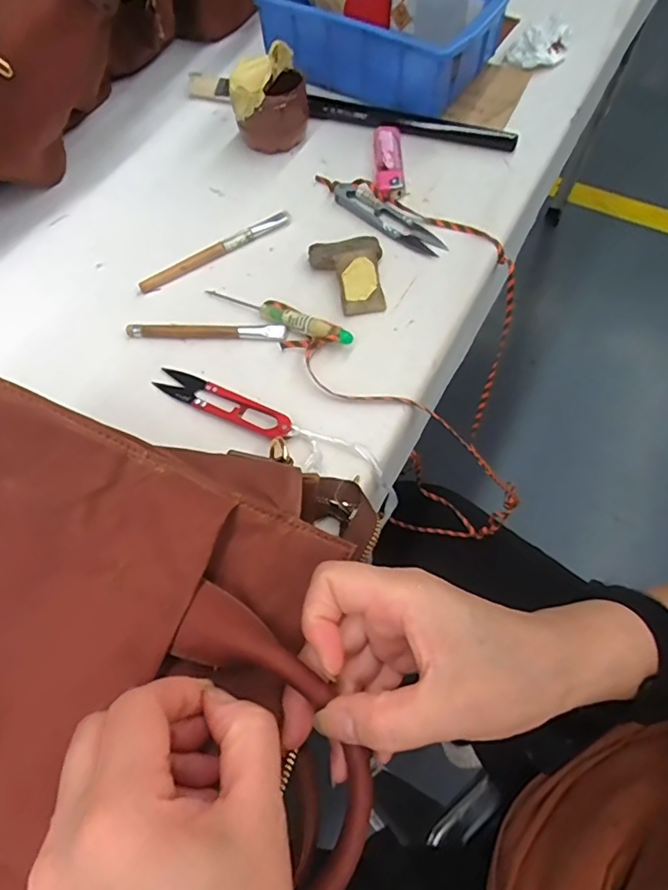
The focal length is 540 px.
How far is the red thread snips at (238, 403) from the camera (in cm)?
34.5
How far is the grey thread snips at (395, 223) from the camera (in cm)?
42.0
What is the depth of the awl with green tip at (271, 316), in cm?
37.3
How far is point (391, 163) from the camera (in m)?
0.433
